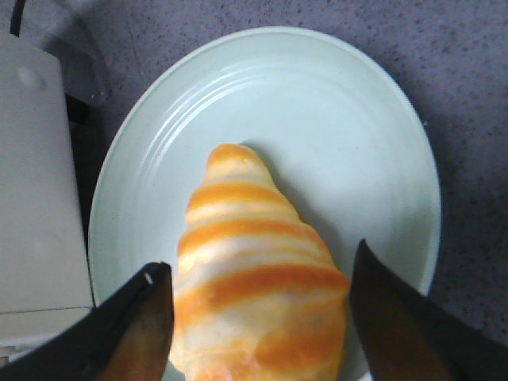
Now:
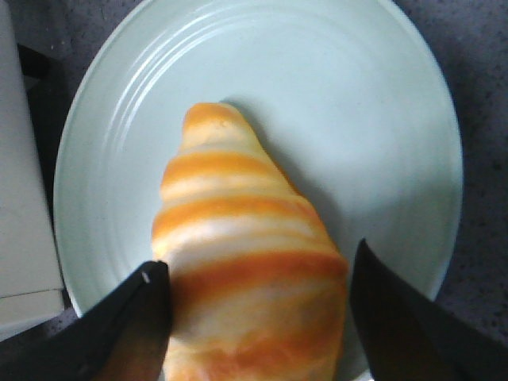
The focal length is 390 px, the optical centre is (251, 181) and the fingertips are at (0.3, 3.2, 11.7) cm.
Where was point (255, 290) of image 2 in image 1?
[273, 296]
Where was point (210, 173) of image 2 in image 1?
[233, 199]
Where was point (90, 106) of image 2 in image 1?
[126, 148]
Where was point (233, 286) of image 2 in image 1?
[255, 292]
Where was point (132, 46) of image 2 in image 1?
[166, 97]
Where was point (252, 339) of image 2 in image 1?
[271, 340]
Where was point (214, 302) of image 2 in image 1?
[237, 307]
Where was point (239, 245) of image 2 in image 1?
[260, 258]
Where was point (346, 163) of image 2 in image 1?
[346, 197]
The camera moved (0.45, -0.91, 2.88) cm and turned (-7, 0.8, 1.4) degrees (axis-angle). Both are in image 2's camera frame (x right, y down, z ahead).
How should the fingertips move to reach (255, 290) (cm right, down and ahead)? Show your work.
Match in image 1: (273, 296)
Lens distortion: small
Corrected for the turn = (273, 296) rotated by (7, -0.8, -1.4) degrees = (269, 245)
Shift in y = 245 − 290 = -45 px
Pixels from centre = 245 − 181 = 64 px
Depth = (focal length × move down − pixels from centre × move ahead) / shift = (390 × (-0.91) − 64 × 2.88) / (-45) = (-354.9 − 184.32) / (-45) = -539.22 / (-45) = 12.0 cm
Right of the camera = (x − centre x) × depth / focal length = (255 − 251) × 12.0 / 390 = 0.1 cm
Down from the camera = (y − centre y) × depth / focal length = (290 − 181) × 12.0 / 390 = 3.4 cm
Offset = (right, down, depth) − fingertips = (0.1, 3.4, 12.0) − (0.3, 3.2, 11.7) = (-0.2, 0.2, 0.3) cm
Is that point where the fingertips would close? yes
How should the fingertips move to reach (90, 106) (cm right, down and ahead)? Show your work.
Match in image 1: (126, 148)
Lens distortion: small
Corrected for the turn = (126, 148) rotated by (7, -0.8, -1.4) degrees = (116, 102)
Shift in x = 116 − 90 = 26 px
Pixels from centre = 116 − 251 = -135 px
Depth = (focal length × move right − pixels from centre × move ahead) / shift = (390 × 0.45 − (-135) × 2.88) / 26 = (175.5 − (-388.8)) / 26 = 564.3 / 26 = 21.7 cm
Right of the camera = (x − centre x) × depth / focal length = (90 − 251) × 21.7 / 390 = -9.0 cm
Down from the camera = (y − centre y) × depth / focal length = (106 − 181) × 21.7 / 390 = -4.2 cm
Offset = (right, down, depth) − fingertips = (-9.0, -4.2, 21.7) − (0.3, 3.2, 11.7) = (-9.3, -7.4, 10.0) cm
Is that point where the fingertips would close? no
